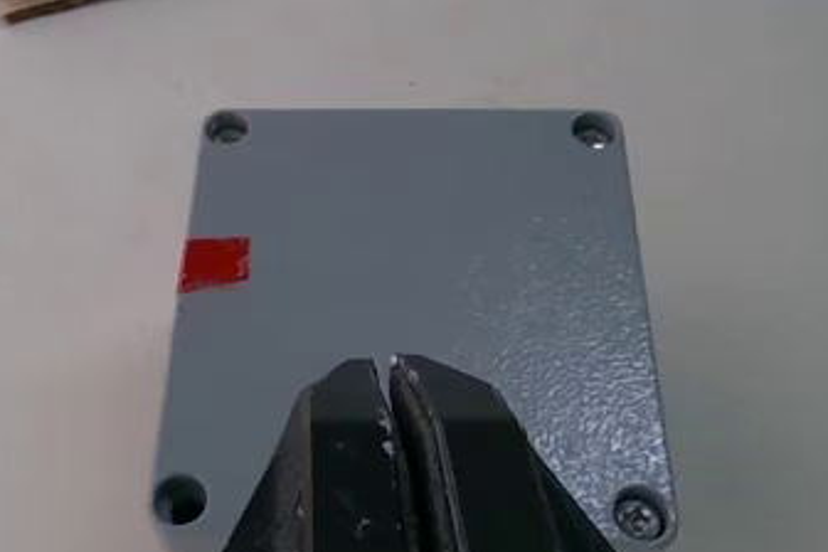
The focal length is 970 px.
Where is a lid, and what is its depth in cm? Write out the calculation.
Position in the image: (417, 287)
Edges: (170, 345), (650, 342)
Size in pixels = √((650 − 170)² + (345 − 342)²) = 480 px
Real size ≈ 6.6 cm
Depth = focal length × real size / size in pixels = 970 × 6.6 / 480 = 13.3 cm
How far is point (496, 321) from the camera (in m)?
0.134
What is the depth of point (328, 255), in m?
0.141
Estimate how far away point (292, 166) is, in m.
0.150
